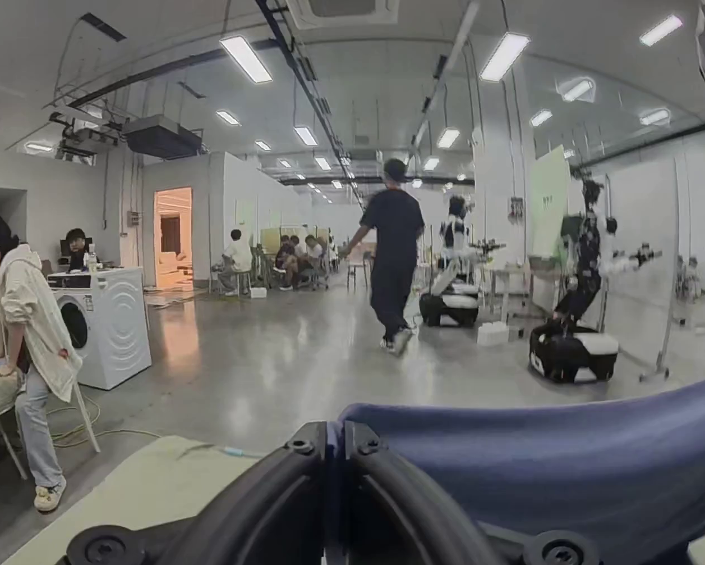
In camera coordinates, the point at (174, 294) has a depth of 583.9 centimeters.
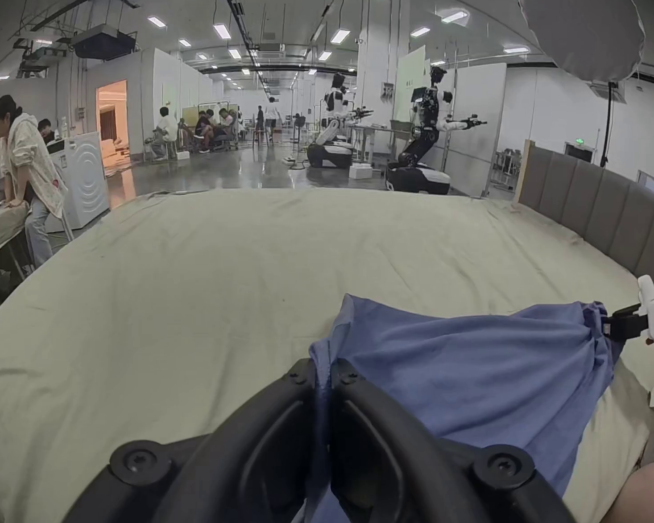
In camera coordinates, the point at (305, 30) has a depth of 574.1 centimeters.
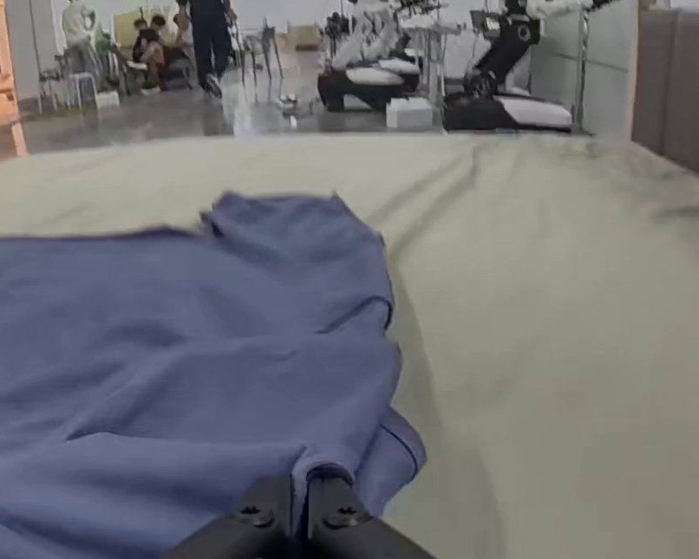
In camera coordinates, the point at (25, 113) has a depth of 584.5 centimeters.
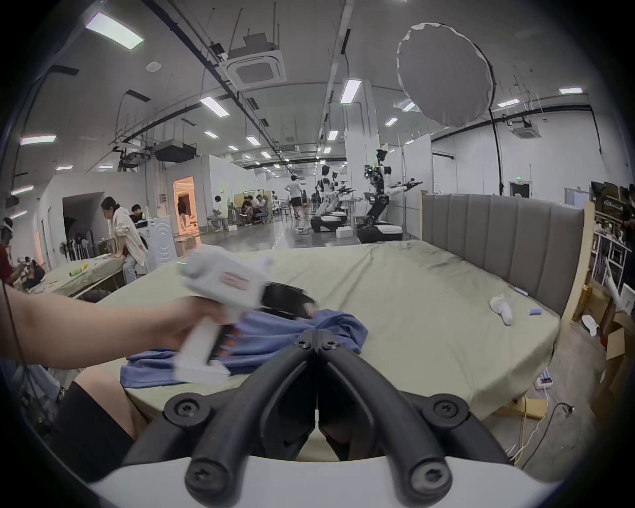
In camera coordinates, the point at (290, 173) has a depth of 763.3 centimeters.
